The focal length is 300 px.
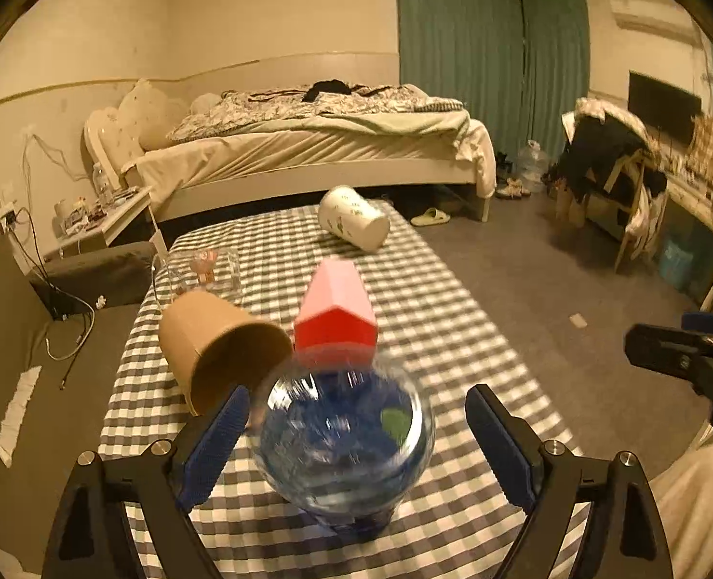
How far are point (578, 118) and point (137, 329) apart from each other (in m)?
1.922

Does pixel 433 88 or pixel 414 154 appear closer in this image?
pixel 414 154

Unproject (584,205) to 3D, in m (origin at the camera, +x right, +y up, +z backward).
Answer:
(1.424, 0.553, -1.401)

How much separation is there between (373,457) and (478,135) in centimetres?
166.8

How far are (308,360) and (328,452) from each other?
0.125ft

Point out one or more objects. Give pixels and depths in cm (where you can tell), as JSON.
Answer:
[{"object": "pink faceted box", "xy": [337, 308], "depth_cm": 20.6}, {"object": "blue plastic cup", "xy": [344, 438], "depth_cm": 9.2}, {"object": "brown paper cup", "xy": [219, 347]}, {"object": "white cup", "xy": [354, 219], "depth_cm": 36.6}, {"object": "clear glass mug", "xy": [199, 275]}]

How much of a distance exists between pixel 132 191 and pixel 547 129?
375.9 centimetres

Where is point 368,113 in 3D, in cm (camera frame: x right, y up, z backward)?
(5.8, 87.0, -128.0)

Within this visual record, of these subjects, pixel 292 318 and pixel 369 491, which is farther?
pixel 292 318

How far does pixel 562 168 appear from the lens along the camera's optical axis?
1293 millimetres

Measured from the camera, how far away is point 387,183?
142.6 centimetres

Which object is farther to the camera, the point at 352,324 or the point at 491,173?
the point at 491,173

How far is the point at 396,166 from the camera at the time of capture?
4.534ft

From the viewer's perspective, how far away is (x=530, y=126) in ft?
8.918

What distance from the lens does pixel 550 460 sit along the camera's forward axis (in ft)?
0.190

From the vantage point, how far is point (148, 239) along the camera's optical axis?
1.142 meters

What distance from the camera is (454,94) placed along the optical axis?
251.8cm

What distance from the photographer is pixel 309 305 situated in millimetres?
224
